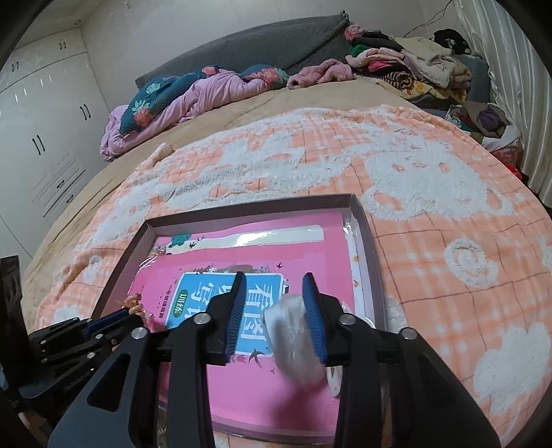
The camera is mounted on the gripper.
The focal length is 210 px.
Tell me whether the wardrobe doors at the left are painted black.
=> No, the wardrobe doors are white.
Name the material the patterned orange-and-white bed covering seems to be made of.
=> Woven fabric
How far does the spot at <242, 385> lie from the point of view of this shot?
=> 13.6 centimeters
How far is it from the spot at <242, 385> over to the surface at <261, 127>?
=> 60.7 centimeters
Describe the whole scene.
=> A black robotic gripper reaches toward a dark-rimmed tray with a pink interior on a bed with an orange-and-white patterned cover. A blue-and-white printed item and a blurry pale object are visible around the gripper's fingers. Behind it are folded textiles, a pile of clothes, white wardrobe doors and a pale curtain.
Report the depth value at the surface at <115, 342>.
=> 11.5 centimeters
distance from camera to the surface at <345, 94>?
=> 73.0 centimeters
